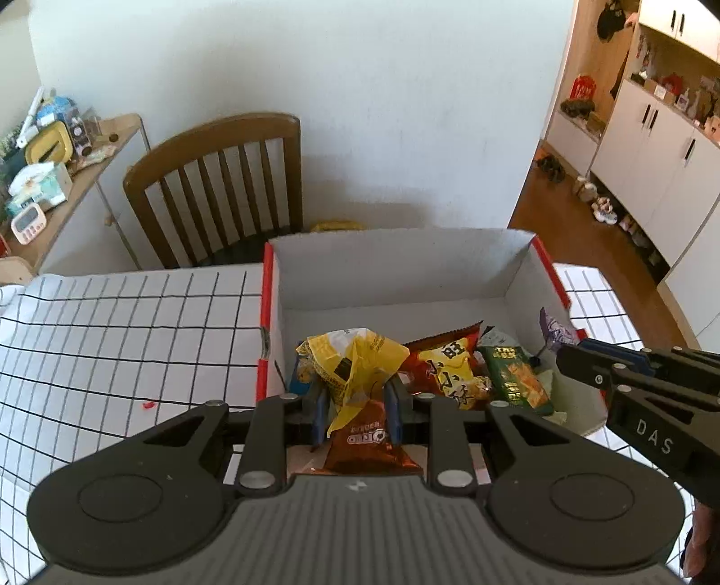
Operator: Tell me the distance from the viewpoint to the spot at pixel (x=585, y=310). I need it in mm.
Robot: 401 mm.
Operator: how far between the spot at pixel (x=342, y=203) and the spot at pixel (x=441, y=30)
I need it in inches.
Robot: 26.3 in.
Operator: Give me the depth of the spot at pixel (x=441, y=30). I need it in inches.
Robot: 26.5 in.
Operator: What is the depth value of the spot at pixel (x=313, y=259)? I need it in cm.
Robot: 32.8 cm.
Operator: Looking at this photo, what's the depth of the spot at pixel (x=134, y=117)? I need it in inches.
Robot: 28.7 in.
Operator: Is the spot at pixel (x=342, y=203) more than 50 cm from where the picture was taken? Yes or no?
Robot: Yes.
